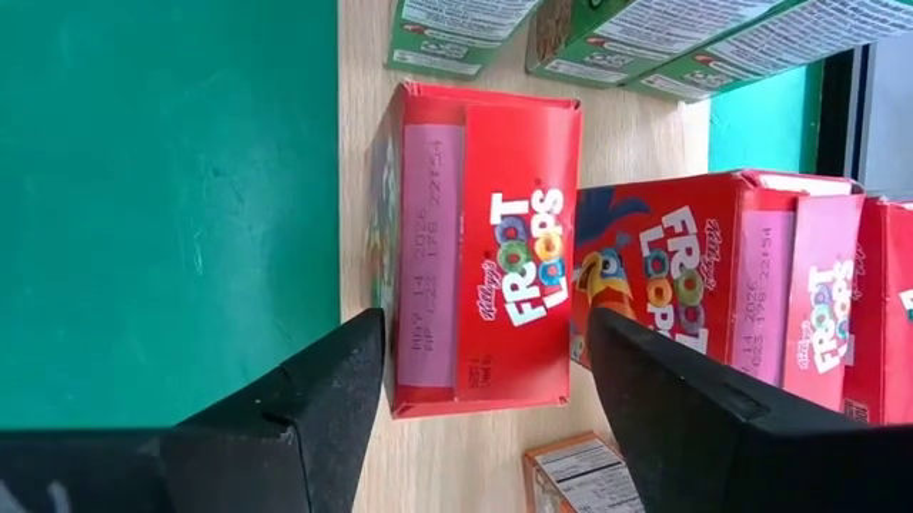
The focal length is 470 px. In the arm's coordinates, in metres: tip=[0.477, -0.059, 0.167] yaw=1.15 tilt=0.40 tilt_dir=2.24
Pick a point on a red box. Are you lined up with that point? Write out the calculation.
Red box: at (477, 148)
Going straight down, the gripper lands at: (499, 337)
Offset right in the picture ≈ -0.009 m
Offset up in the picture ≈ 0.041 m
Picture right, in the arm's axes = (cos(yaw), sin(yaw)) = (cos(1.15), sin(1.15)) = (0.408, 0.913)
Picture up, in the arm's axes = (-sin(yaw), cos(yaw)) = (-0.913, 0.408)
Move = offset right × picture right + offset up × picture up = -0.009 × (0.408, 0.913) + 0.041 × (-0.913, 0.408) = (-0.041, 0.009) m
Target = tip + move = (0.477, -0.059) + (-0.041, 0.009) = (0.436, -0.050) m
Distance to move = √((-0.041)² + 0.009²) = 0.042 m
Lined up (within 0.02 m)? 0.042 ≥ 0.02, so no
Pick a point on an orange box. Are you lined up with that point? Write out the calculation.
Orange box: at (578, 479)
Going straight down, the gripper lands at: (499, 337)
Offset right in the picture ≈ 0.065 m
Offset up in the picture ≈ -0.082 m
Picture right, in the arm's axes = (cos(yaw), sin(yaw)) = (cos(1.15), sin(1.15)) = (0.408, 0.913)
Picture up, in the arm's axes = (-sin(yaw), cos(yaw)) = (-0.913, 0.408)
Move = offset right × picture right + offset up × picture up = 0.065 × (0.408, 0.913) + (-0.082) × (-0.913, 0.408) = (0.101, 0.026) m
Target = tip + move = (0.477, -0.059) + (0.101, 0.026) = (0.578, -0.033) m
Distance to move = √(0.101² + 0.026²) = 0.104 m
Lined up (within 0.02 m)? 0.104 ≥ 0.02, so no
